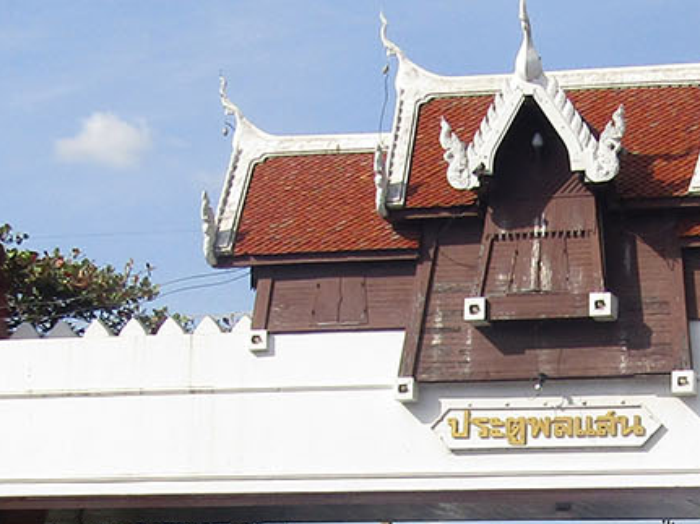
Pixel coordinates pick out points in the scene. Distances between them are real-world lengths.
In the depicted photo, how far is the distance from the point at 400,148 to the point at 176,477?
3.28m

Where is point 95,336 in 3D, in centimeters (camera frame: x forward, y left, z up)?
(1963, 212, -63)

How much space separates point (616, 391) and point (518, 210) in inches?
67.3

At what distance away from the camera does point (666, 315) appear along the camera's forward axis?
58.6 feet

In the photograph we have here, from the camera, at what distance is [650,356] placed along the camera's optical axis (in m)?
17.8

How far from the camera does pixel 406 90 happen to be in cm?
1995

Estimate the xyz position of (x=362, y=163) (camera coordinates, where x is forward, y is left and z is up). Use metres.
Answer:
(20.63, -0.13, 0.89)

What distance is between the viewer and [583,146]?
1797cm

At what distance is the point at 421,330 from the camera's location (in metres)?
18.5

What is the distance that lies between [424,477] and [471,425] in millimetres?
561

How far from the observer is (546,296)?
17912mm

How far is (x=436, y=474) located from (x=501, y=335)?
1221 mm

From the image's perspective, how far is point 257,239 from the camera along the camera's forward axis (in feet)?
65.2

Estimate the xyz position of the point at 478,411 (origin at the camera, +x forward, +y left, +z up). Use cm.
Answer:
(1817, -102, -119)

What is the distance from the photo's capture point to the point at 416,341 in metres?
18.4

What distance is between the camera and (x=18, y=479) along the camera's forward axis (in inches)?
768

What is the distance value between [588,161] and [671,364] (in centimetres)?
173

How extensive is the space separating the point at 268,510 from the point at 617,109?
14.5ft
